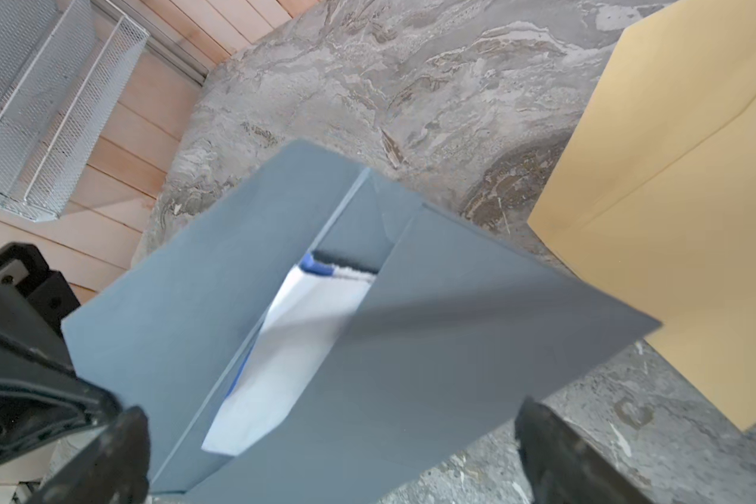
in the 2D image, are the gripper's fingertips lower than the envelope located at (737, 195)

yes

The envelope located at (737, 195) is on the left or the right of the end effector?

right

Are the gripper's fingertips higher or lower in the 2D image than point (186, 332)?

lower

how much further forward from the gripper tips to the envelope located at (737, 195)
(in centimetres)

11.9 centimetres

